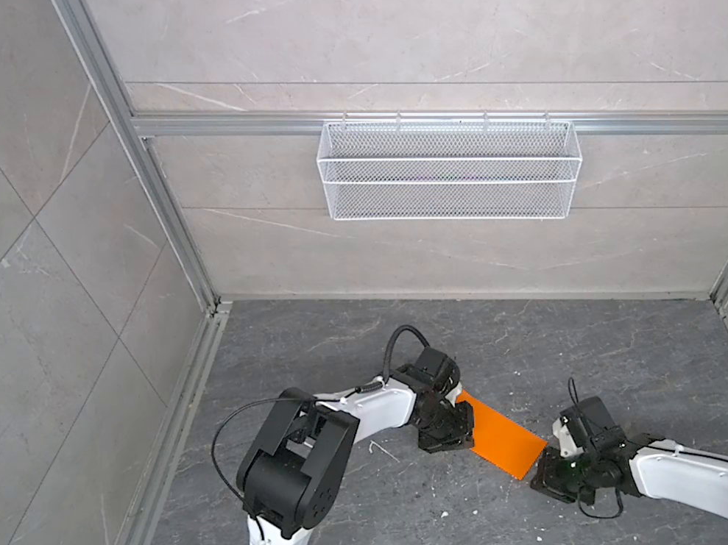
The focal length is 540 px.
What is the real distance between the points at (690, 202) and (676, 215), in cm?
3.5
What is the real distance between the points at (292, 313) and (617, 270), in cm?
74.3
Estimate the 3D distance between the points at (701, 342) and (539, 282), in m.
0.371
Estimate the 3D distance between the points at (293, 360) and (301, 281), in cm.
21.8
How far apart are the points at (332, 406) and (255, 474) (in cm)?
10.5
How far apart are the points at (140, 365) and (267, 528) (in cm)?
59.0
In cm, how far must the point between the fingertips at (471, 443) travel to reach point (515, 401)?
13.2
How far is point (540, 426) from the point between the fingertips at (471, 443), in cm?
13.9
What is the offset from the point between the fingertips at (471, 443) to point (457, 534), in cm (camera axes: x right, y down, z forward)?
-2.9, 13.0, -10.5
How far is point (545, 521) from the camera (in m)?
0.900
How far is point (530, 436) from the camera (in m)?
1.012
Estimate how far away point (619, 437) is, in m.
0.759
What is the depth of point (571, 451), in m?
0.859
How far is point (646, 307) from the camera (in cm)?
122.9
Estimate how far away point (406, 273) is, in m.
1.230
